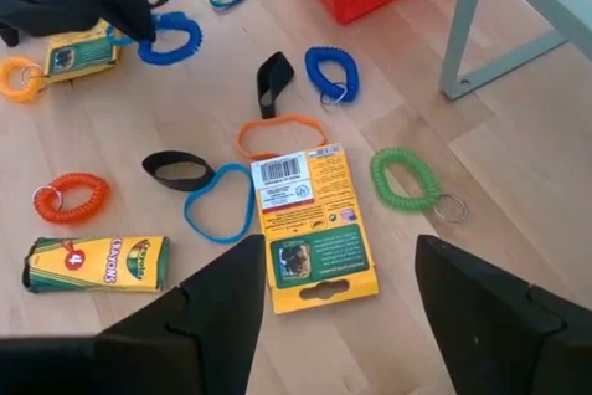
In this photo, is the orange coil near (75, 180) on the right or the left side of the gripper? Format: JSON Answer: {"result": "left"}
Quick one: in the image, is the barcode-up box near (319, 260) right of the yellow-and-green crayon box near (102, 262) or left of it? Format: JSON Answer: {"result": "right"}
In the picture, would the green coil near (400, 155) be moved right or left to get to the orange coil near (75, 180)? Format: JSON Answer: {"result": "left"}
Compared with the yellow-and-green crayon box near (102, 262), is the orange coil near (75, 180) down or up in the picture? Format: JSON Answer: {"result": "up"}
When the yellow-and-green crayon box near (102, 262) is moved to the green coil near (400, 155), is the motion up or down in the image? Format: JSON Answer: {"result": "up"}
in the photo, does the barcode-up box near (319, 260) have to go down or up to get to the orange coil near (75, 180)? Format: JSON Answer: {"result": "up"}
